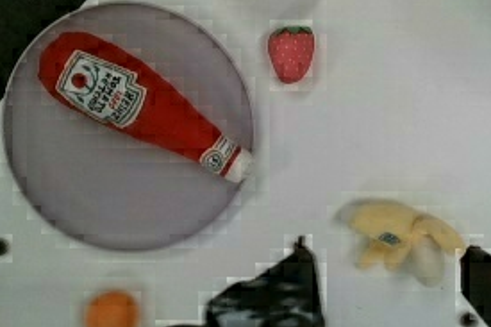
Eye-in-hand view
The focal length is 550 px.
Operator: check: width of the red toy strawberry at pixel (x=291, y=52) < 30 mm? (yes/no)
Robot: no
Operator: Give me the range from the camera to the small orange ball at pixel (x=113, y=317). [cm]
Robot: Close to 55.7 cm.
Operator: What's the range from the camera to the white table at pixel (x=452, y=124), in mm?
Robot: Its depth is about 576 mm.
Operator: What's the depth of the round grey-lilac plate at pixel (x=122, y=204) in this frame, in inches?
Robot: 22.7 in, roughly.
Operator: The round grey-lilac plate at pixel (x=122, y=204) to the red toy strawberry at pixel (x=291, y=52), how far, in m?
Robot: I'd say 0.237 m.
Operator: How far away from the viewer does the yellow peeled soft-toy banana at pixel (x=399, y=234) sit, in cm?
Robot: The camera is 56.4 cm from the yellow peeled soft-toy banana at pixel (x=399, y=234).
